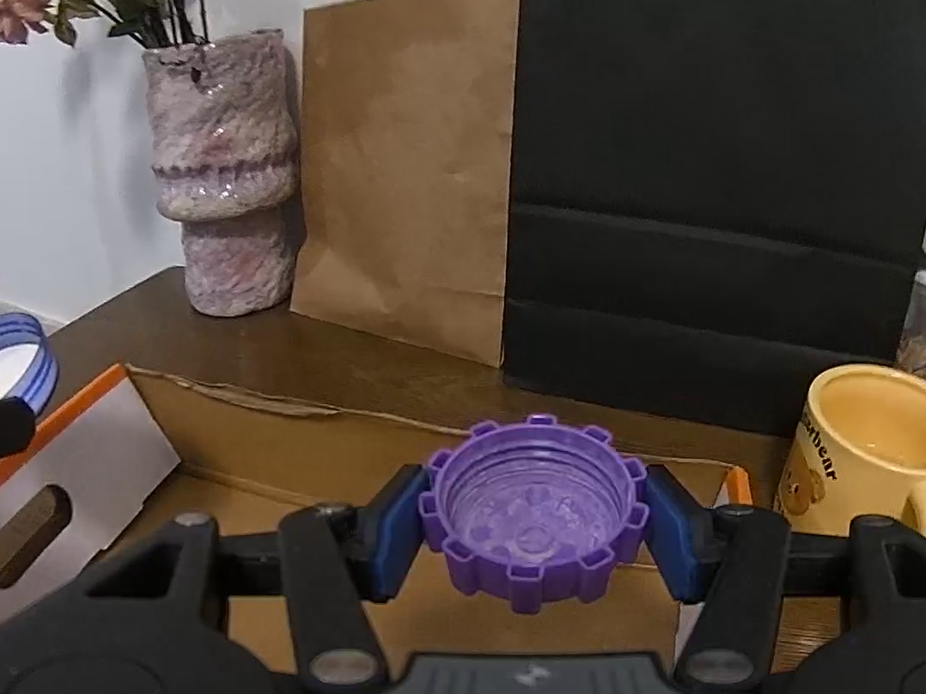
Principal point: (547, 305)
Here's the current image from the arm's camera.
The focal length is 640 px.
In the camera's frame, with x right, y down, z forward, what is the (x, y, z) position of the yellow mug in cm?
=> (13.7, 6.5, 26.0)
Relative to the camera, what is the 3D location of the lid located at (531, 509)? Give three values in cm along the axes x right, y down, z forward.
=> (-0.1, 3.9, 13.6)
